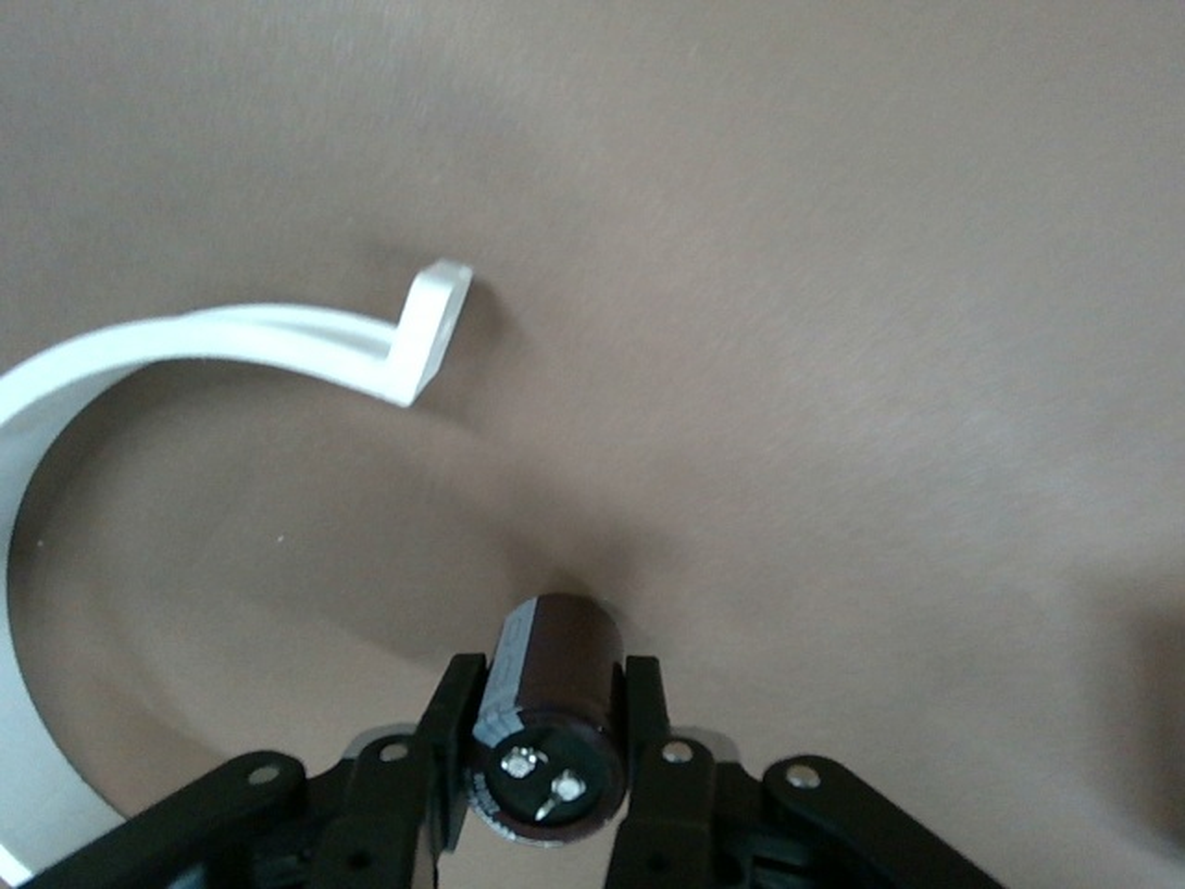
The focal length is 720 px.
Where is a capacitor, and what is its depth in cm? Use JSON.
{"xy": [548, 713], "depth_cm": 12.2}
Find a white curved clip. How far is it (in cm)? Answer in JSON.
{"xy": [186, 341], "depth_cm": 13.5}
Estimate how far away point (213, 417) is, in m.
0.157
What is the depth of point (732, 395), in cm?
15.5
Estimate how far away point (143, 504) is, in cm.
16.2
